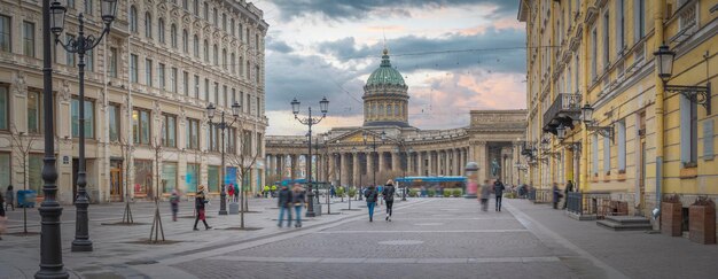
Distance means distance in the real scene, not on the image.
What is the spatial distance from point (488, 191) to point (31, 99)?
1059 inches

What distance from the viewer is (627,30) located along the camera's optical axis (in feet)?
76.4

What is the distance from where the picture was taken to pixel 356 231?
24391 mm

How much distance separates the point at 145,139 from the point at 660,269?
1924 inches

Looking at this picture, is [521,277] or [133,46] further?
[133,46]

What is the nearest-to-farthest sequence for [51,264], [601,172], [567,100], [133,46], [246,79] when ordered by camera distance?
[51,264]
[601,172]
[567,100]
[133,46]
[246,79]

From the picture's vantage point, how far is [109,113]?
2021 inches

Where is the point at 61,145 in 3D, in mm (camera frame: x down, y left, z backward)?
(351, 18242, -46031)

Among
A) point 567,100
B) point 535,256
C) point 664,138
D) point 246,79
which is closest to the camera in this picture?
point 535,256

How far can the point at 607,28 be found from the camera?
27359 mm

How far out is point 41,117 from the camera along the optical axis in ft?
147

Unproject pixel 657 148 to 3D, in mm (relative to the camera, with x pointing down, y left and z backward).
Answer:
(239, -7776, -19547)

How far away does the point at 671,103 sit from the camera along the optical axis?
1862cm

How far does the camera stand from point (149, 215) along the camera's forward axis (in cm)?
3569

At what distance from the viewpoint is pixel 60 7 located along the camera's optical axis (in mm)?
16422

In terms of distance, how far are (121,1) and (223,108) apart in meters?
19.1

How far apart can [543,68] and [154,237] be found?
3693 centimetres

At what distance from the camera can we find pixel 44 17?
428 inches

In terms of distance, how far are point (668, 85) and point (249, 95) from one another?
63493mm

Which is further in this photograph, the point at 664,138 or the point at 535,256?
the point at 664,138

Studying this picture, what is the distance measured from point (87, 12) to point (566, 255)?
4165 cm

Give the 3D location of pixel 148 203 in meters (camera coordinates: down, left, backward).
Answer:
(4.59, 15.04, -53.66)

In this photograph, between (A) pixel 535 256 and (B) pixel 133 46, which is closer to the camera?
(A) pixel 535 256
